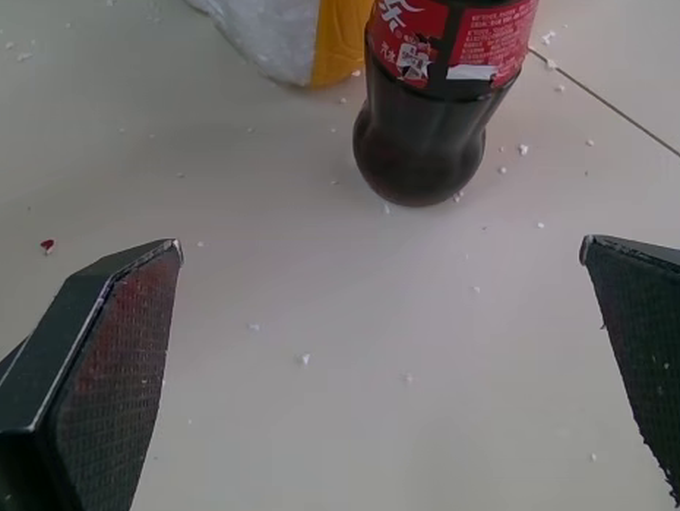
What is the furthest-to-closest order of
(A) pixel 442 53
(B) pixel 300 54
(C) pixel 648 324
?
(B) pixel 300 54
(A) pixel 442 53
(C) pixel 648 324

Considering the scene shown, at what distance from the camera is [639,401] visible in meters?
0.09

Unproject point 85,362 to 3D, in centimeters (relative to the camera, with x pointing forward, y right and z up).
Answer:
(6.4, -2.9, -1.2)

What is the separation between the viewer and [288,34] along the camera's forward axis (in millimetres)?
260

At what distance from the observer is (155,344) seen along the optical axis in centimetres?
8.7

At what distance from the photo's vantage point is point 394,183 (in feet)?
0.85

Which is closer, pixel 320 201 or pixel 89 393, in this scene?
pixel 89 393

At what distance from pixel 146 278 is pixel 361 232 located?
0.19 metres

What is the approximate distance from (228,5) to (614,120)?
8.26 inches

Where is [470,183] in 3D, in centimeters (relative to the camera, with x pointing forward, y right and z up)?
(28.5, 6.3, 3.5)

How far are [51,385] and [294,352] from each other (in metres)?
0.18

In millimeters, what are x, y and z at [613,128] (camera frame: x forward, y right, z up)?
(309, 143, 67)

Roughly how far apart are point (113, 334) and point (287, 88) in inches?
9.75

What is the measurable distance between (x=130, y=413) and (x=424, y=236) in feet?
0.68

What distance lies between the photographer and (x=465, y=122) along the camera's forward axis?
8.69 inches

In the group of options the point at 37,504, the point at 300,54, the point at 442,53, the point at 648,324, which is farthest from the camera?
the point at 300,54

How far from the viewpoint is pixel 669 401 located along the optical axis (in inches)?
3.21

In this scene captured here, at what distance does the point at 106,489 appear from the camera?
0.223ft

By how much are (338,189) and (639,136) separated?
163 millimetres

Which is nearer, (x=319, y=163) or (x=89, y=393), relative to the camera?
(x=89, y=393)

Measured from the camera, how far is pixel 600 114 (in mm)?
312

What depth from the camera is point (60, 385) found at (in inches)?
2.36

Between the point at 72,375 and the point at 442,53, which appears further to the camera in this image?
the point at 442,53
